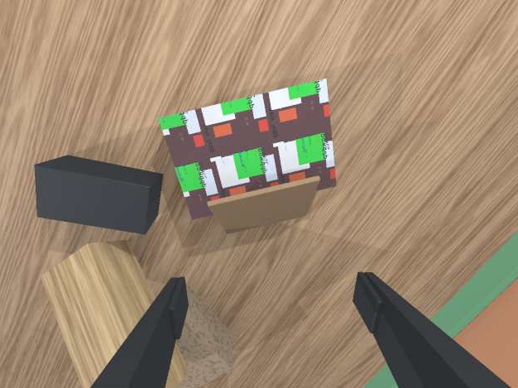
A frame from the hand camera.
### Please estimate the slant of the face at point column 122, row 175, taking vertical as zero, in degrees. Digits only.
0

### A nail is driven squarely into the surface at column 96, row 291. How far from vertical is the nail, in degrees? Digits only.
31

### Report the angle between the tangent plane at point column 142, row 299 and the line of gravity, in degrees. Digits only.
0

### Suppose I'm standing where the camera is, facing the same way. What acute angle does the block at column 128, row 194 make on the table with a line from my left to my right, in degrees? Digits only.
14

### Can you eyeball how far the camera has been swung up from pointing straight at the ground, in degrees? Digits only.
20

